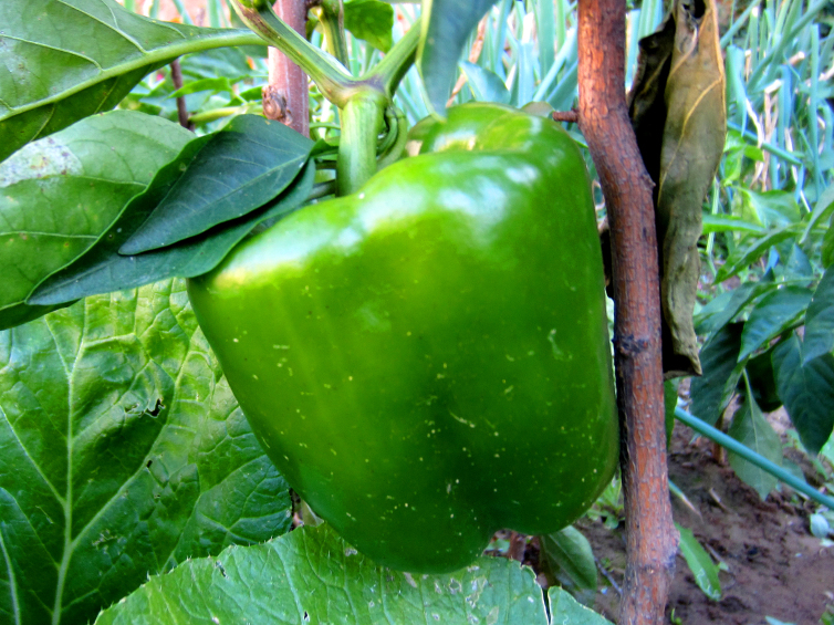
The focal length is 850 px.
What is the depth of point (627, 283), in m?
0.186
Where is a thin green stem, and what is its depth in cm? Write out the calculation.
Location: (303, 55)
Edges: (242, 6), (353, 96)
Apparent size = sqrt((353 - 242)^2 + (96 - 6)^2) = 143 px
True size: about 3.1 cm
Distance = focal length * true size / apparent size = 850 * 3.1 / 143 = 18.4 cm
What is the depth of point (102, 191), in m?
0.162
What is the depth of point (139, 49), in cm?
20.0
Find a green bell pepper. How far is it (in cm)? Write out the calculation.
Location: (431, 345)
Edges: (373, 559), (496, 107)
Apparent size = sqrt((496 - 373)^2 + (559 - 107)^2) = 468 px
True size: about 9.1 cm
Distance = focal length * true size / apparent size = 850 * 9.1 / 468 = 16.5 cm
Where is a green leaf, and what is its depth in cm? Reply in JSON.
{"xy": [17, 235], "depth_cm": 15.1}
